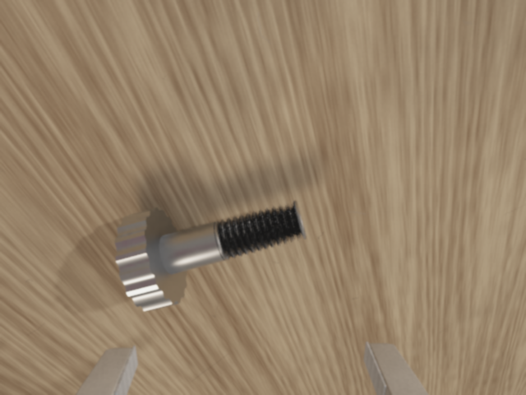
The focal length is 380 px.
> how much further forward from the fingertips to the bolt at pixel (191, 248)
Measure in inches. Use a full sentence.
The gripper's remaining advance to be level with the bolt at pixel (191, 248) is 1.7 in.
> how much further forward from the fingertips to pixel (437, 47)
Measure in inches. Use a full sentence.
The gripper's remaining advance to be level with pixel (437, 47) is 2.0 in.
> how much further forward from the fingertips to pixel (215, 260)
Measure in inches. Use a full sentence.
The gripper's remaining advance to be level with pixel (215, 260) is 1.7 in.
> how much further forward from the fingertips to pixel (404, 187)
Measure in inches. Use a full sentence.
The gripper's remaining advance to be level with pixel (404, 187) is 2.7 in.
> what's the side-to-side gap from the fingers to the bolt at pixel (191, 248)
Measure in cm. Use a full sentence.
I need to move sideways to line up with the bolt at pixel (191, 248), and the move is 2.2 cm left.
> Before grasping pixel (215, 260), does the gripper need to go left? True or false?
True.
